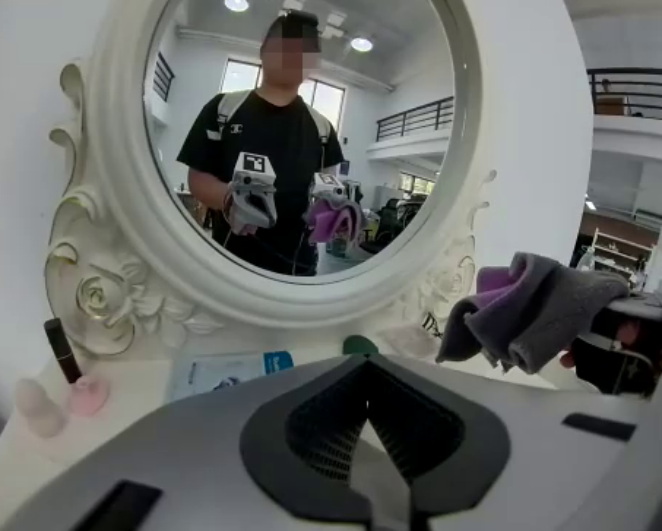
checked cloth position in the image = Not found
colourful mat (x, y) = Can't see any colourful mat
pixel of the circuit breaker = Not in this picture
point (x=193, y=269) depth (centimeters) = 21.0
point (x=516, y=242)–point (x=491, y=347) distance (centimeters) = 48.9
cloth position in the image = (x=541, y=302)
